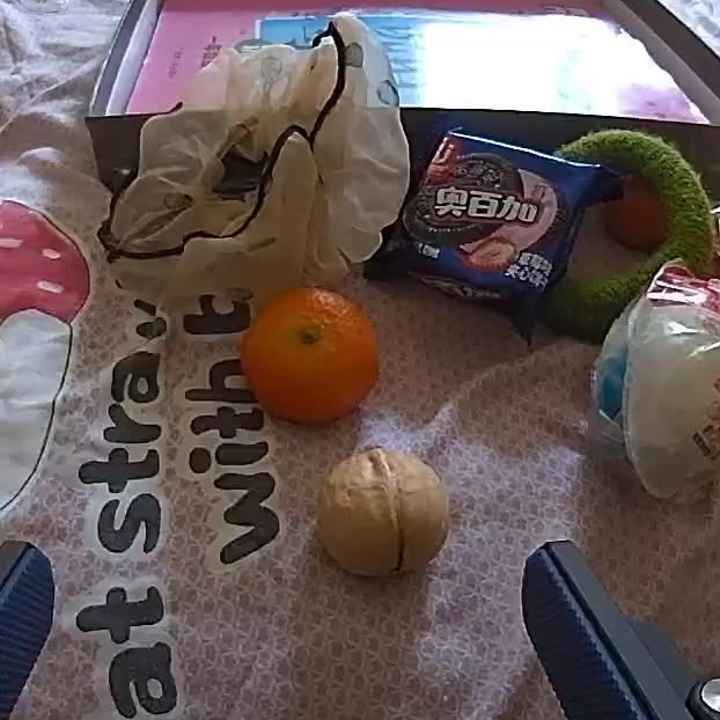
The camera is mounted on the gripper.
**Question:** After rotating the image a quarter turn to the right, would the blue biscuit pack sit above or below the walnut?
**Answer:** below

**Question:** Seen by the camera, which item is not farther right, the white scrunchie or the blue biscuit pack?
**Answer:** the white scrunchie

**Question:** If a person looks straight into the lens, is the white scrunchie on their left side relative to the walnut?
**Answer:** no

